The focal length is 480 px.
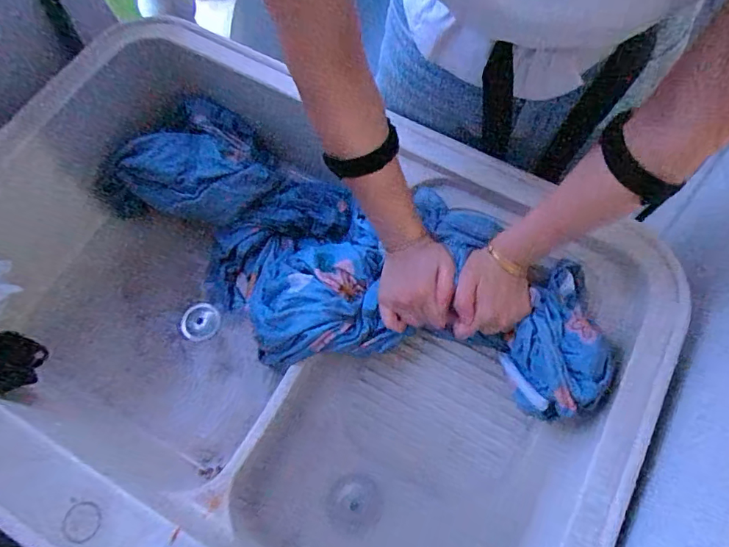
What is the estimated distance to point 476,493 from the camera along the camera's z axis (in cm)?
56.6

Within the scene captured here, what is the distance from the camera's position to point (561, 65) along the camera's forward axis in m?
0.430

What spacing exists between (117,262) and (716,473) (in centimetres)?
80.6

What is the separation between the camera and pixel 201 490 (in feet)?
1.751

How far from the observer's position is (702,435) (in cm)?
42.5

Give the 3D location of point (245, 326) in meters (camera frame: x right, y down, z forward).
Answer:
(-0.180, 0.079, 0.736)

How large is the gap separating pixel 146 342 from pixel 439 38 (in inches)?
24.22

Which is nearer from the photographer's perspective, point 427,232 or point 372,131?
point 372,131

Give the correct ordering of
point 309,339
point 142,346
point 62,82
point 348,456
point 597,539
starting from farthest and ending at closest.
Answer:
point 142,346 → point 62,82 → point 348,456 → point 309,339 → point 597,539

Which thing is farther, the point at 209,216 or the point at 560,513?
the point at 209,216

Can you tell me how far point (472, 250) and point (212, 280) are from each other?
0.424 m

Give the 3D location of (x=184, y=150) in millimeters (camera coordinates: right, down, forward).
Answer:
(-267, -183, 727)

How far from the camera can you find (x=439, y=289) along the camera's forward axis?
0.504 metres

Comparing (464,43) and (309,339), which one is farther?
(309,339)

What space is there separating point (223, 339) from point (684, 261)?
63.0cm

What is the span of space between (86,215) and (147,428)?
326mm

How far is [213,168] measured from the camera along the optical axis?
28.63 inches

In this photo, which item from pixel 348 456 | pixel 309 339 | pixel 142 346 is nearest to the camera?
pixel 309 339

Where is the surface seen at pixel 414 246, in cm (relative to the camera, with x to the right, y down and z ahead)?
(5.7, -3.0, 53.3)

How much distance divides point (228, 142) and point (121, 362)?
0.371 meters

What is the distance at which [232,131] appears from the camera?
2.466 feet

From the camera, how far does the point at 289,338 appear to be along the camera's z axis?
0.564m

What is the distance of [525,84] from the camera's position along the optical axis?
0.461m
